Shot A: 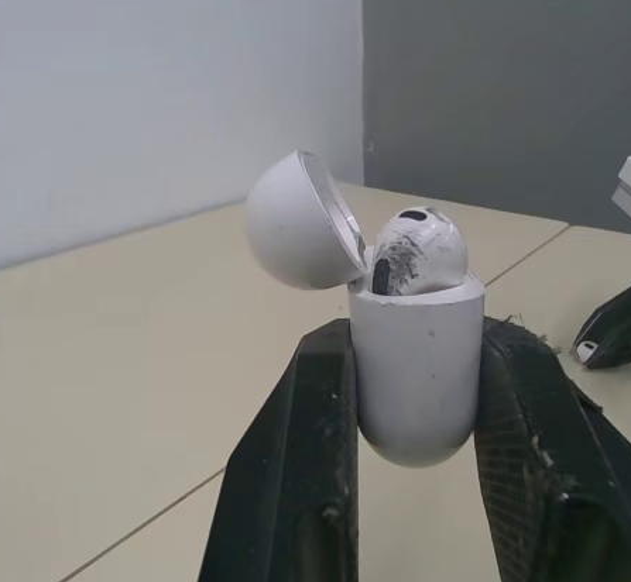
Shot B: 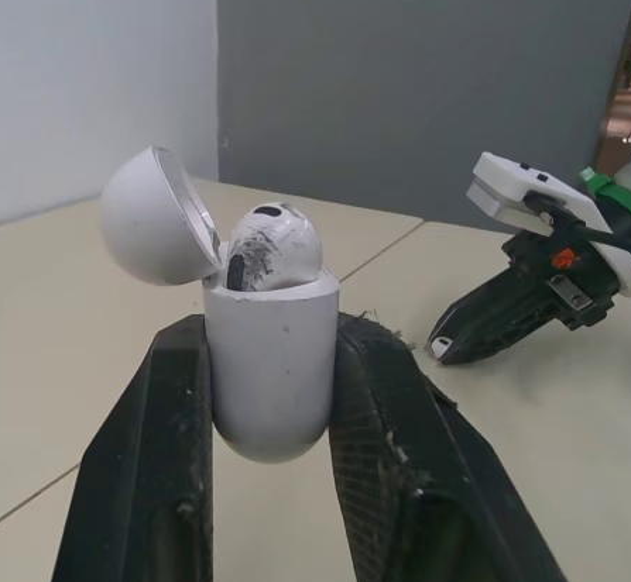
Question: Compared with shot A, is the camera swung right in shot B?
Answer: yes

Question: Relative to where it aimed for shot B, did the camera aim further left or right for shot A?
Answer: left

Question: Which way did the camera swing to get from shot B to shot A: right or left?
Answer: left

